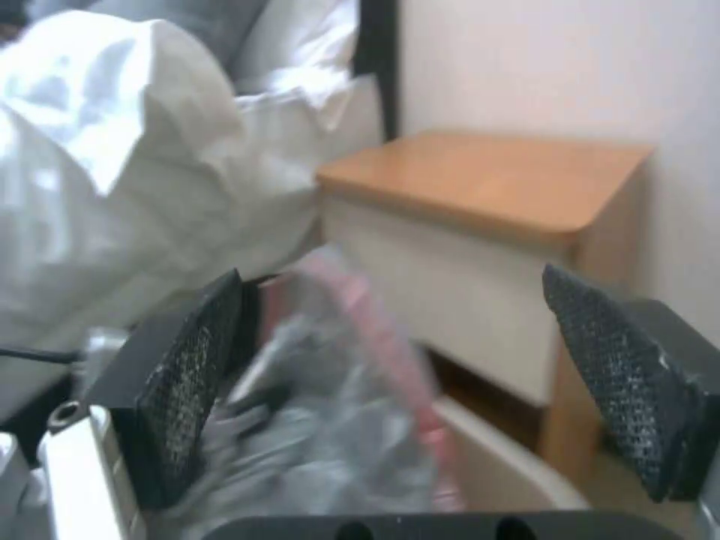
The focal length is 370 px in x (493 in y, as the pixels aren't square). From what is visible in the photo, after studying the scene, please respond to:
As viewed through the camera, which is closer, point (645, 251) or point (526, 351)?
point (526, 351)

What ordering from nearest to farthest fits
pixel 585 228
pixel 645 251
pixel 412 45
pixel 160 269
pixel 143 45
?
1. pixel 143 45
2. pixel 585 228
3. pixel 160 269
4. pixel 645 251
5. pixel 412 45

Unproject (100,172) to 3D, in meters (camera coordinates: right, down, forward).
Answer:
(-0.193, -0.055, 0.272)

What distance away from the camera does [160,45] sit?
0.271 metres

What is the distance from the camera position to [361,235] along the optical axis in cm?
55.1

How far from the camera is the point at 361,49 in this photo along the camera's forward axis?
2.501 feet

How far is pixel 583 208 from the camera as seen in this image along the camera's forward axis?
14.67 inches

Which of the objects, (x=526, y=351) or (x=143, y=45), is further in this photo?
(x=526, y=351)

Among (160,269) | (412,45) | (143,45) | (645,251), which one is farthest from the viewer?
(412,45)

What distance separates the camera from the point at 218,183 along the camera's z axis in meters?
0.473

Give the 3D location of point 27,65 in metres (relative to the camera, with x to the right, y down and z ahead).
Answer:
(-0.260, -0.121, 0.287)

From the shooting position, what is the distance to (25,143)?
301 mm

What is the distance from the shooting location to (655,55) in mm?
509

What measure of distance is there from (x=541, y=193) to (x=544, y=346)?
131mm

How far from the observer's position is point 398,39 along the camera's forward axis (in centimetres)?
77.2

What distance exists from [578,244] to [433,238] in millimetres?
163

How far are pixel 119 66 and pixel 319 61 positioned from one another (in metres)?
0.277

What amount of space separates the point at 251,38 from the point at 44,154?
25.7cm

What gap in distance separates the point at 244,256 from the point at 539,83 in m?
0.542

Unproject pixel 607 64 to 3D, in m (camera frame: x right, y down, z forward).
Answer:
(0.381, -0.235, 0.547)

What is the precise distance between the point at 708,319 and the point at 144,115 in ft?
2.538

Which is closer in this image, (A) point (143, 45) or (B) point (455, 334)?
(A) point (143, 45)

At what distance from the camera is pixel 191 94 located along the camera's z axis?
0.298m
